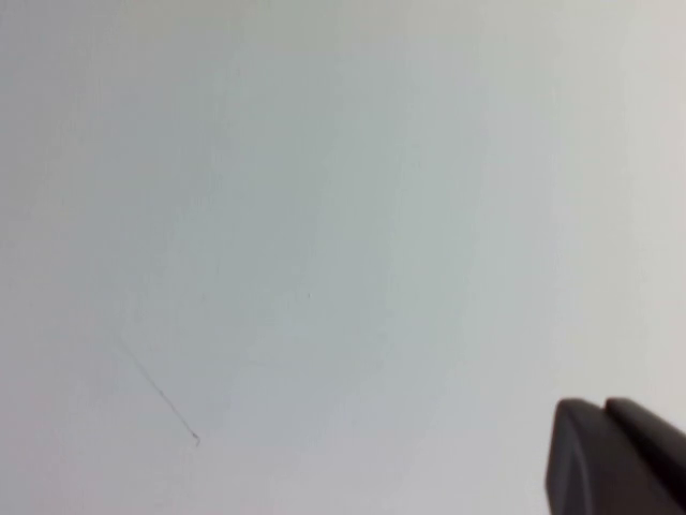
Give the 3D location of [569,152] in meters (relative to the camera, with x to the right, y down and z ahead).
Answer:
(0.188, -0.098, 0.538)

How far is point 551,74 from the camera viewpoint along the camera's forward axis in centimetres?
53.3

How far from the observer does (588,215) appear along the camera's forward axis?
542 millimetres

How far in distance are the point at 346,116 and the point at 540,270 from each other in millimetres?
207

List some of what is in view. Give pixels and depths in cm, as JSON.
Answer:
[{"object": "thin dark scratch", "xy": [161, 392], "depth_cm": 56.0}]

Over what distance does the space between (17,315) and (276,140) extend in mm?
265

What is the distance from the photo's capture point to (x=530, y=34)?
53.0 cm

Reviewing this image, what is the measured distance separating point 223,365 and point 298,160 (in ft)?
0.61

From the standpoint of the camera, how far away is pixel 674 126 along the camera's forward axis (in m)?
0.53

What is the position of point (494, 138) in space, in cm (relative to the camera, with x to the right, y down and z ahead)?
(12.6, -10.9, 53.8)

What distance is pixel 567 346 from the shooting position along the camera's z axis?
0.55 meters

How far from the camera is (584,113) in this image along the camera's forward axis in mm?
535

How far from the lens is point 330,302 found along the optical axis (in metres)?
0.55

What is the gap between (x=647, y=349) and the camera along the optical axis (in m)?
0.55

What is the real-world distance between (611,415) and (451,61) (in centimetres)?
47.0
